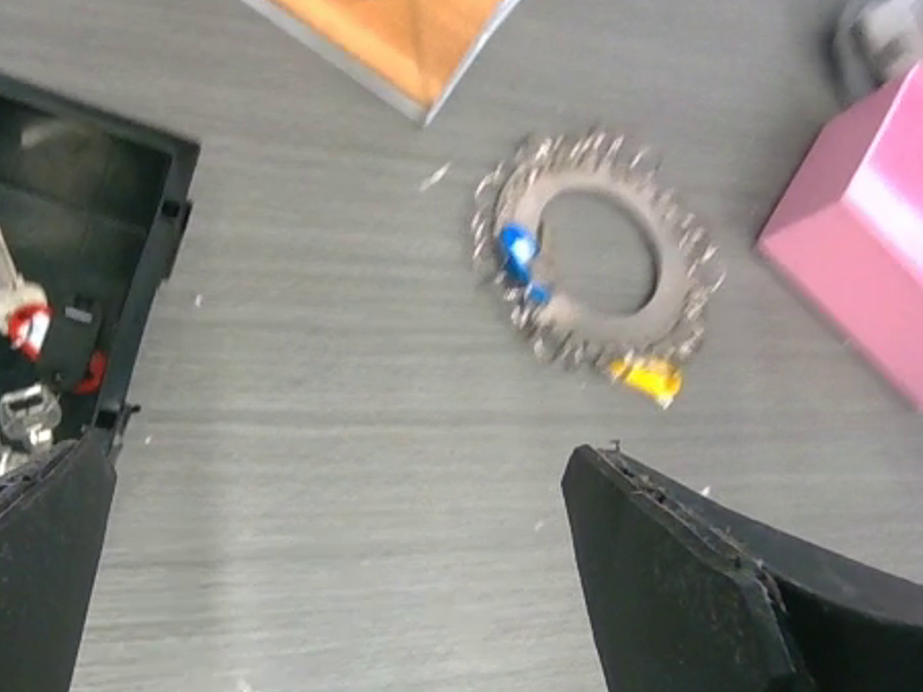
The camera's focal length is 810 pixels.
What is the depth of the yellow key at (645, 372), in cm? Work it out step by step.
Real size ~ 4.1 cm
Opposite edges: (620, 358), (679, 392)
Size in the image = sqrt((679 - 620)**2 + (392 - 358)**2) = 68 px
Depth = focal length * real size / size in the image = 810 * 4.1 / 68 = 48.8 cm
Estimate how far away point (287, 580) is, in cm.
36.7
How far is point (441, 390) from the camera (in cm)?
42.2
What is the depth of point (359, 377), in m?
0.41
